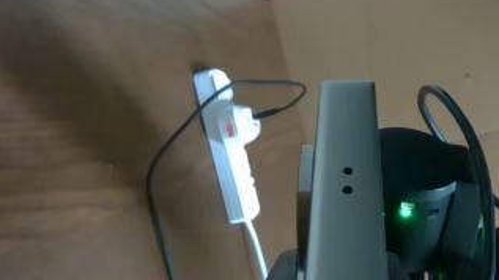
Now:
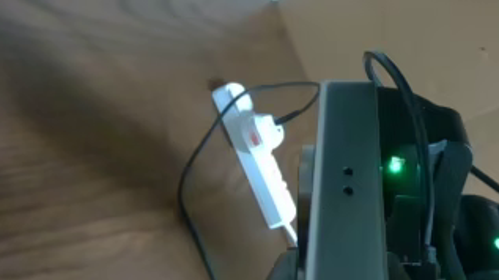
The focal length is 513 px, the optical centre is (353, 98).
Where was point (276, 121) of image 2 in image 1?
[254, 116]
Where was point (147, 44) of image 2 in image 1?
[137, 16]
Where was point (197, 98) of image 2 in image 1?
[178, 79]
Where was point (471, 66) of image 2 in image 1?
[454, 91]
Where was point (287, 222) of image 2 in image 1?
[249, 219]
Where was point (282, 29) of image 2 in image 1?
[272, 23]
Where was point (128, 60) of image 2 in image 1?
[115, 29]
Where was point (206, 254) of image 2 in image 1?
[164, 240]
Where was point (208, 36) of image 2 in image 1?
[199, 18]
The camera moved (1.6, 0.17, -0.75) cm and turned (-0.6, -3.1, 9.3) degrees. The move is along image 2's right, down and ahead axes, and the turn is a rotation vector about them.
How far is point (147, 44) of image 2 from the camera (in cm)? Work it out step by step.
Match in image 1: (137, 16)
Lens distortion: small
Corrected for the turn = (137, 16) rotated by (0.6, 3.1, -9.3) degrees = (158, 45)
Shift in x = 158 - 147 = 11 px
Pixels from centre = 158 - 353 = -195 px
Depth = (focal length * move right - pixels from centre * move ahead) / shift = (513 * 1.6 - (-195) * (-0.75)) / 11 = (820.8 - 146.25) / 11 = 674.55 / 11 = 61.3 cm
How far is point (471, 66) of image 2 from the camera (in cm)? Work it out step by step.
Match in image 1: (454, 91)
Lens distortion: small
Corrected for the turn = (454, 91) rotated by (0.6, 3.1, -9.3) degrees = (480, 67)
Shift in x = 480 - 471 = 9 px, too small to triangulate
Depth: about 99.0 cm
